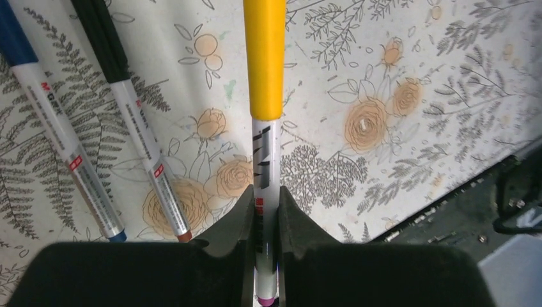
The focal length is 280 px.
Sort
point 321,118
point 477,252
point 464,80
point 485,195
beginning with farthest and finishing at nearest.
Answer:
point 477,252
point 485,195
point 464,80
point 321,118

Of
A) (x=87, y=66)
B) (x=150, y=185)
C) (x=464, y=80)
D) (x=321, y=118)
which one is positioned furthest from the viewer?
(x=464, y=80)

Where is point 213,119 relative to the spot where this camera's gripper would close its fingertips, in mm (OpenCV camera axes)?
(-32, -41, 14)

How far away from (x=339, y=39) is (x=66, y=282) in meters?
0.186

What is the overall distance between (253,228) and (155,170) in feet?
0.262

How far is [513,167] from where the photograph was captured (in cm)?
29.6

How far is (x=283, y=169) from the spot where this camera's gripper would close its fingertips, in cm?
4.5

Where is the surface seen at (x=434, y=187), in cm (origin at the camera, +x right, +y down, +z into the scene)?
(15.5, 3.0, 26.1)

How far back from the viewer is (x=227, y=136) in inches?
6.69

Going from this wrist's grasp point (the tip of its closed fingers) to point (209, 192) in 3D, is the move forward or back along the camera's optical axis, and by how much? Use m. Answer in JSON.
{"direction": "forward", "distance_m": 0.027}

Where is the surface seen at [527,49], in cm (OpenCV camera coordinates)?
(23.7, -9.8, 25.3)

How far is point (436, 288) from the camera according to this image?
31 mm

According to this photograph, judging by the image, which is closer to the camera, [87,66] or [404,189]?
[87,66]

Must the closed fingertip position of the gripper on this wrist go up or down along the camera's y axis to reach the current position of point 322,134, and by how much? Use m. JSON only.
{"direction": "up", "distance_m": 0.035}

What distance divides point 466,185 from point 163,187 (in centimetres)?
29.0

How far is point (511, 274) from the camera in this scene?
1.240 ft

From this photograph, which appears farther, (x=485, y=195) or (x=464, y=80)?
(x=485, y=195)

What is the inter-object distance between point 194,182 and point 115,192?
0.144ft

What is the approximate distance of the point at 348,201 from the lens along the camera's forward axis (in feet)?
0.737

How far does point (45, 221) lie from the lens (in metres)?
0.145

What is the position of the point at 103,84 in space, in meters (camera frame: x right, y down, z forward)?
(-0.085, -0.036, 0.137)

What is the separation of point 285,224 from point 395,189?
18.4 centimetres

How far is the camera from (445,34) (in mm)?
211

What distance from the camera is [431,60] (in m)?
0.213

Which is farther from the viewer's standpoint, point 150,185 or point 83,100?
point 150,185

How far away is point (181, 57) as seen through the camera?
5.80 inches

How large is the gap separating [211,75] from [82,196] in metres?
0.094
